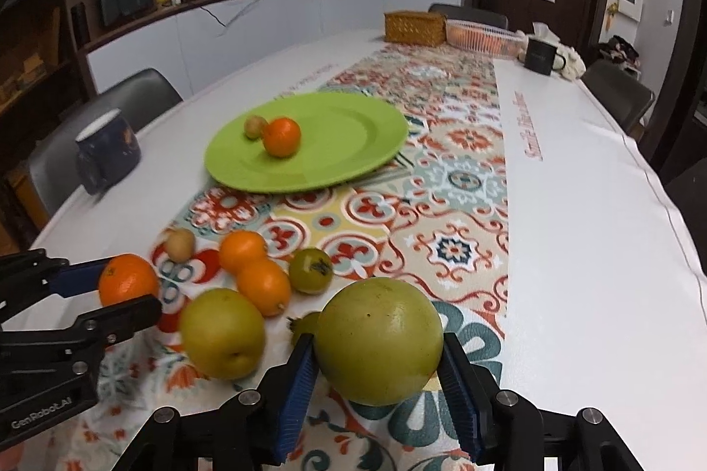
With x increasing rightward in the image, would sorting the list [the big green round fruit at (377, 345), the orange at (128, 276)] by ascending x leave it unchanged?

No.

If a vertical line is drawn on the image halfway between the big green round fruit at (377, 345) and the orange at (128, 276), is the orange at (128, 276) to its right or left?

Left.

